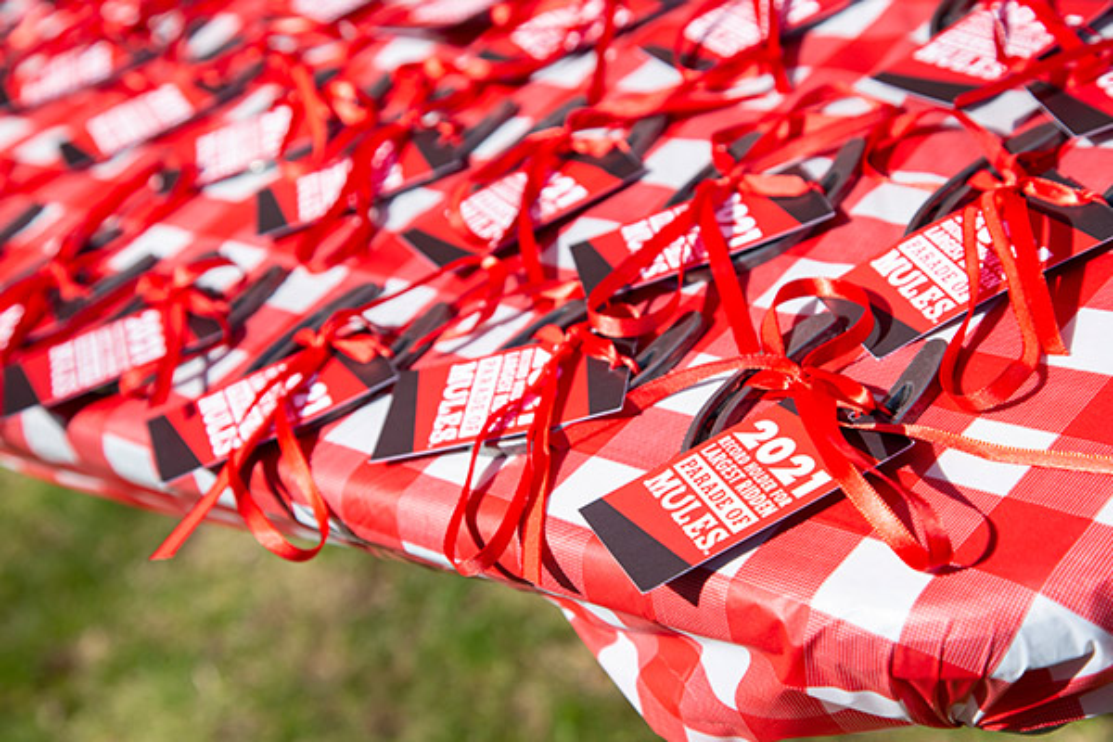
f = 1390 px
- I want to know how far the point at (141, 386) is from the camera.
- That's 19.6 in.
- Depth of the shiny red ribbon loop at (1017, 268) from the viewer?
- Estimated at 15.3 in.
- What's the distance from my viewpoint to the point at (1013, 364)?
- Its depth is about 14.8 in.
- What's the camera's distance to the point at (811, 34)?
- I'd estimate 21.3 in.
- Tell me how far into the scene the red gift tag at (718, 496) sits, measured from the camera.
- Somewhere near 14.5 in.
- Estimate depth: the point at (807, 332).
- Roughly 15.8 in.
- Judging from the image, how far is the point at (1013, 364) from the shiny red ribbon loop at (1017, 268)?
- It's about 1.2 in.
